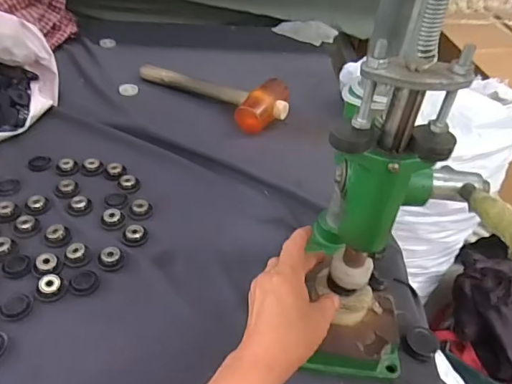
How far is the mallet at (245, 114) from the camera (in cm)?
80.6
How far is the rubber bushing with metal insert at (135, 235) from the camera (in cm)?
55.8
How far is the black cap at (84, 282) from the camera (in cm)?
50.4
